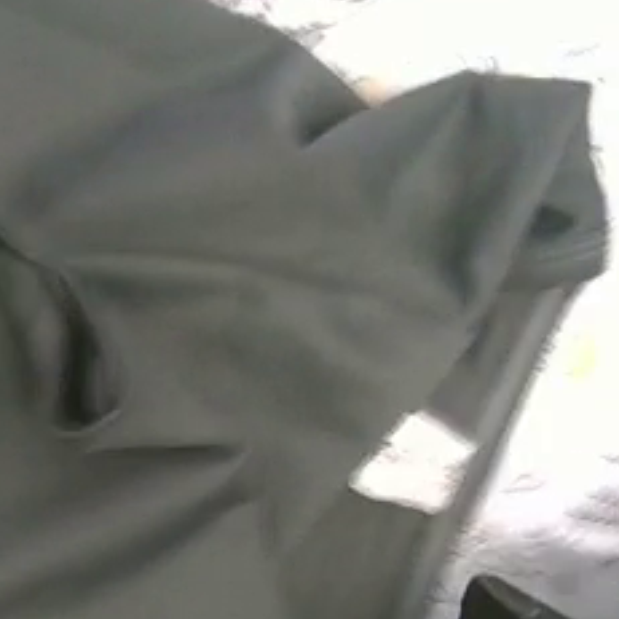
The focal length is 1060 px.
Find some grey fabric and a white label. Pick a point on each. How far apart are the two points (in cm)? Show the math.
Grey fabric: at (121, 285), depth ≈ 26.5 cm
White label: at (414, 472), depth ≈ 28.9 cm
Offset across the image ≈ 9.2 cm
Depth offset = 28.9 − 26.5 = 2.4 cm
Total distance = √(offset across the image² + depth offset²) = √(9.2² + 2.4²) = 9.5 cm
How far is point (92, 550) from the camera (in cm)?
27.5
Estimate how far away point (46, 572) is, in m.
0.27
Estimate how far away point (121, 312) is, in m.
0.27
